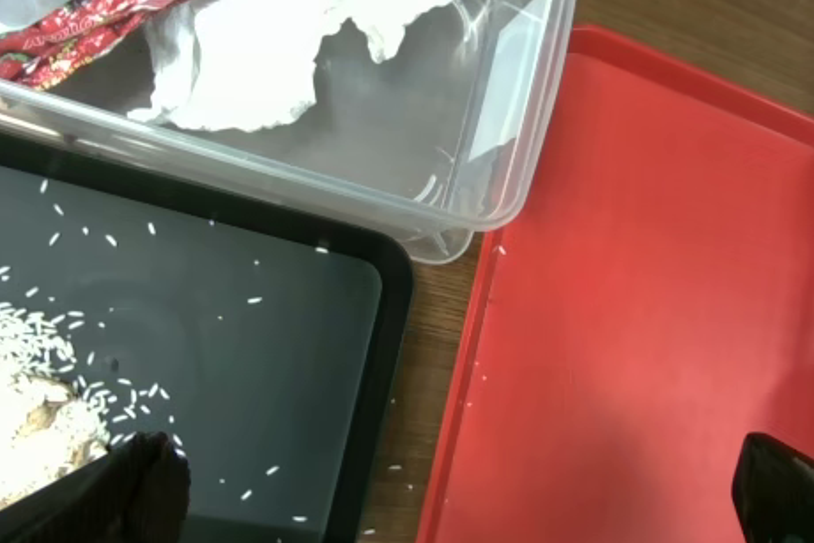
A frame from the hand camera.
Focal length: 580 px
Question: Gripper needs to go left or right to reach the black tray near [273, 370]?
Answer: left

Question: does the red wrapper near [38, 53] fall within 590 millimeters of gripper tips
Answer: yes

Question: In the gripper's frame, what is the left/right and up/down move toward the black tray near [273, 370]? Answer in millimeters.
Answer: left 99 millimeters; down 113 millimeters

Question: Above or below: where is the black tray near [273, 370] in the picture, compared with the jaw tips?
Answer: above

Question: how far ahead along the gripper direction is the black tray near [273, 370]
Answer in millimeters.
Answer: 175 millimeters

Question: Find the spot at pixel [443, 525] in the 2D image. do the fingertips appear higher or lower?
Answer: higher

